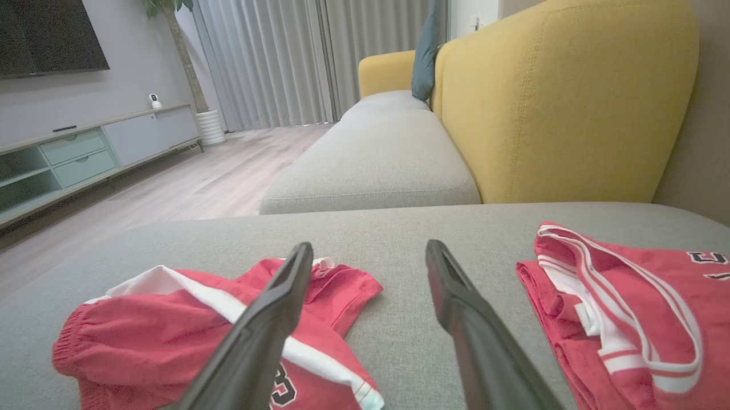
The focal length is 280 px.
Prompt: delta depth the point at (98, 155) vs the point at (632, 18)?
Options: 56 cm | 153 cm | 34 cm | 92 cm
Response: 153 cm

Prompt: How far off is the point at (398, 46) from whoever took this picture?
Options: 164 cm | 325 cm | 83 cm
Response: 325 cm

Prompt: Distance of the point at (345, 65) from the lens?
Options: 341 cm | 168 cm | 83 cm | 690 cm
Response: 341 cm

Prompt: depth from camera for the point at (149, 240)
Options: 50 cm | 212 cm | 438 cm | 103 cm
Response: 50 cm

Prompt: From where the camera is, is the point at (356, 64) the more distant one compared to the point at (603, 314)?
Options: No | Yes
Response: Yes

Prompt: How far apart, point to point, are the point at (98, 155) and the point at (345, 65)?
Options: 418 cm | 169 cm | 266 cm
Response: 266 cm

